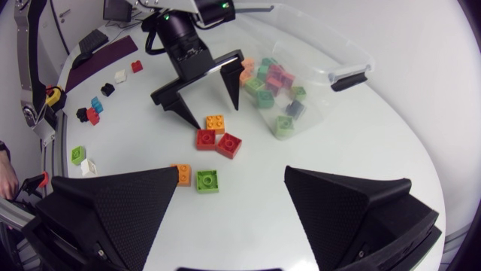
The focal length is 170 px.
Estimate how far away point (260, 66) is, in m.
0.264
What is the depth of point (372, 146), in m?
0.308
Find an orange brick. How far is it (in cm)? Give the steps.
Pixel: (214, 120)
Edges: (214, 115), (216, 134)
Apparent size = √((216 - 214)² + (134 - 115)²) = 19 px
Actual size ≈ 3.6 cm
Depth = focal length × actual size / apparent size = 170 × 3.6 / 19 = 32.2 cm
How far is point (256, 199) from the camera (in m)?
0.247
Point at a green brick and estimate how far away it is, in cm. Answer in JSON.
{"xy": [207, 185], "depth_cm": 24.0}
